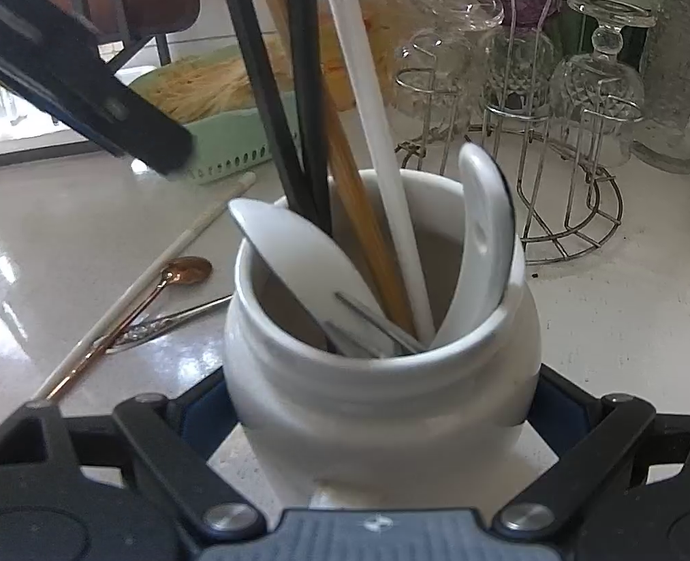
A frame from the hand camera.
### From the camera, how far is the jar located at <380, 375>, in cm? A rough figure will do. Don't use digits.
nine centimetres

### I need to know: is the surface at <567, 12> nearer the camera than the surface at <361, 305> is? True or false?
false

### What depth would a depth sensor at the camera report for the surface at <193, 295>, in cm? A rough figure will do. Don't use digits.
twenty-nine centimetres

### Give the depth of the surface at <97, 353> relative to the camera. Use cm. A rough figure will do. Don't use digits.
twenty-six centimetres

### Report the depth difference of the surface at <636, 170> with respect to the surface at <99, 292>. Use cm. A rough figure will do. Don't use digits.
five centimetres

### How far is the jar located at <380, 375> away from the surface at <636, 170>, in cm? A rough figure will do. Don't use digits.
thirty-six centimetres

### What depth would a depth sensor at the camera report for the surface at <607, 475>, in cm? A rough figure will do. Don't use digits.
six centimetres

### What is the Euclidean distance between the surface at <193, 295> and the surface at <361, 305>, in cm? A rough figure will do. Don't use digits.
twenty-one centimetres

